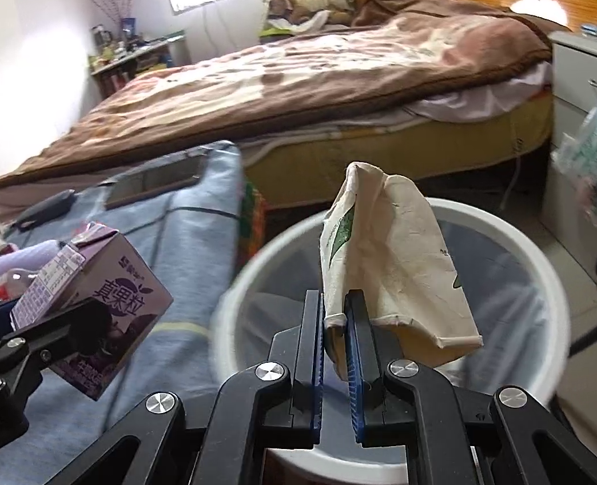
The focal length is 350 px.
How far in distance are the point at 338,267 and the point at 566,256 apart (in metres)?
0.969

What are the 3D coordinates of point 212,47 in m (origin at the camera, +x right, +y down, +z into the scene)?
(-0.743, -1.589, 2.543)

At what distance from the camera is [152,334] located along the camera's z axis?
0.819ft

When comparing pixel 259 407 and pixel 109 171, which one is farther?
pixel 109 171

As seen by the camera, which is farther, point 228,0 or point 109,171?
point 228,0

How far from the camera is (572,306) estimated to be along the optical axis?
0.662 m

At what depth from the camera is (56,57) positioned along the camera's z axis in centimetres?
175.4

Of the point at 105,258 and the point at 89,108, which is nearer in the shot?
the point at 105,258

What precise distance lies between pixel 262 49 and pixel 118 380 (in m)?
1.911

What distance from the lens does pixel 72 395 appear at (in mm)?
218

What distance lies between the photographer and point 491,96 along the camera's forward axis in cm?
70.3

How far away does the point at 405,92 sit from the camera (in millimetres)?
735

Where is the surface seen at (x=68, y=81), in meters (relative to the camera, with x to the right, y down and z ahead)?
(-1.656, -1.077, 1.909)

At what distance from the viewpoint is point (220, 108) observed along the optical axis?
939 millimetres

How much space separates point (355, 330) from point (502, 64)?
91.4 cm

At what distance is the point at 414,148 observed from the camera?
774 mm

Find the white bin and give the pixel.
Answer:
(394, 458)

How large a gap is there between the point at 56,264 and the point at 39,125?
2.229m

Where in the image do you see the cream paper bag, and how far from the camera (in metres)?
[394, 257], 0.133 metres
